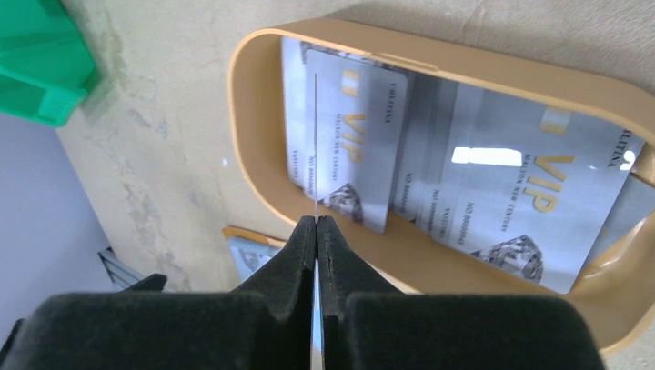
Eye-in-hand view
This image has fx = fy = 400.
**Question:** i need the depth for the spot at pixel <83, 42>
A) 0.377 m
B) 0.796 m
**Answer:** A

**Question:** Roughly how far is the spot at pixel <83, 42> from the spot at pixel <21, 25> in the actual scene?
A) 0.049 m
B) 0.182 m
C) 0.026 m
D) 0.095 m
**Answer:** A

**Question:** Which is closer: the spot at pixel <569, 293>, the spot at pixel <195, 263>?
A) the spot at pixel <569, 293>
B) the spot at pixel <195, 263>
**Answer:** A

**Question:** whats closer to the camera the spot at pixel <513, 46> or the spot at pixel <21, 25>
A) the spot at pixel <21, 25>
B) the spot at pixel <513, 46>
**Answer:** B

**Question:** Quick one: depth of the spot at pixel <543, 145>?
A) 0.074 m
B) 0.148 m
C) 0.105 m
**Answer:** B

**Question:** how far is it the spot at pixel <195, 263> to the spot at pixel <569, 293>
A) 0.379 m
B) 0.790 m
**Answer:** A

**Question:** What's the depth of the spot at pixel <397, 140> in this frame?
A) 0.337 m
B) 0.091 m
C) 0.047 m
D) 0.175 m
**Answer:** D

